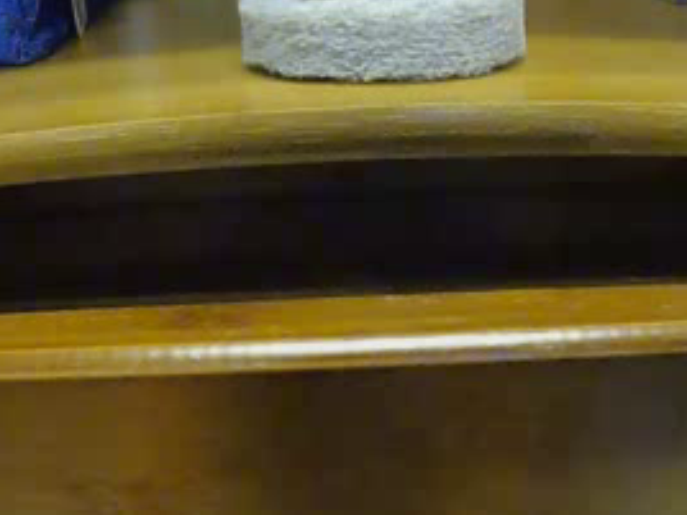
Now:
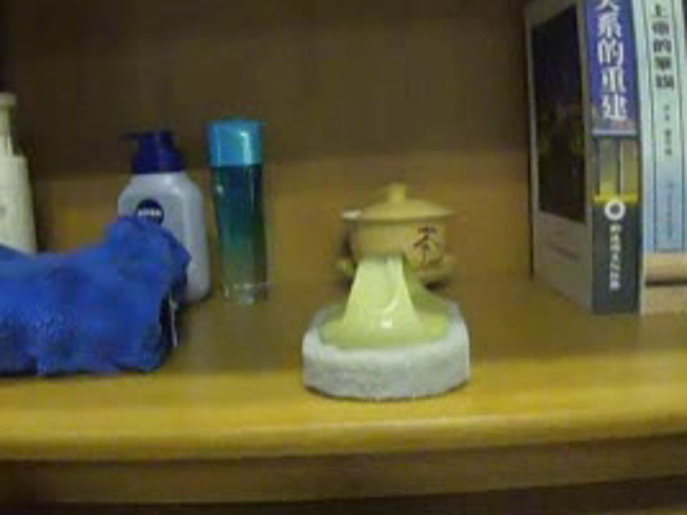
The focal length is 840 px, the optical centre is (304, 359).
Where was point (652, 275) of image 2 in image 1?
out of view
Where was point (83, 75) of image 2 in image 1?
out of view
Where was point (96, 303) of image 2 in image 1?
out of view
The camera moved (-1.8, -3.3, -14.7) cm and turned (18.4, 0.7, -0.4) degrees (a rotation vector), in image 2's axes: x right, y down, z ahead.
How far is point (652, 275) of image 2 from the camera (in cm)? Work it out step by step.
Same point in image 1: out of view, so can't triangulate
Estimated depth ≈ 49.6 cm
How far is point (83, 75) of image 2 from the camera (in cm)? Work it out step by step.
Same point in image 1: out of view, so can't triangulate
Estimated depth ≈ 64.5 cm
